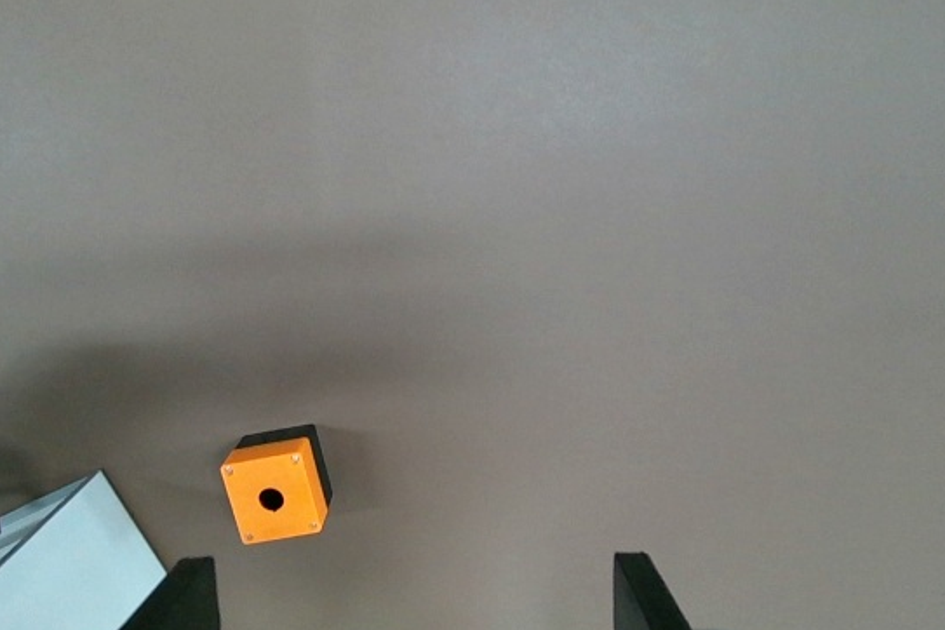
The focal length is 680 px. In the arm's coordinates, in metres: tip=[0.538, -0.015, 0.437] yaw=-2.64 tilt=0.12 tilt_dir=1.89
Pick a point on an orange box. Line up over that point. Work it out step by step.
Orange box: at (277, 488)
Spot straight below the gripper: (453, 269)
Error right in the image: about -0.151 m
Error up in the image: about -0.176 m
Image right, in the arm's axes = (cos(yaw), sin(yaw)) = (cos(-2.64), sin(-2.64)) = (-0.877, -0.481)
Image up, in the arm's axes = (-sin(yaw), cos(yaw)) = (0.481, -0.877)
Move = error right * image right + error up * image up = -0.151 * (-0.877, -0.481) + (-0.176) * (0.481, -0.877) = (0.048, 0.227) m
Goal = tip + move = (0.538, -0.015) + (0.048, 0.227) = (0.586, 0.212) m
Length of the move = sqrt(0.048^2 + 0.227^2) = 0.232 m
Lined up to begin with (within 0.02 m)? 0.232 >= 0.02, so no
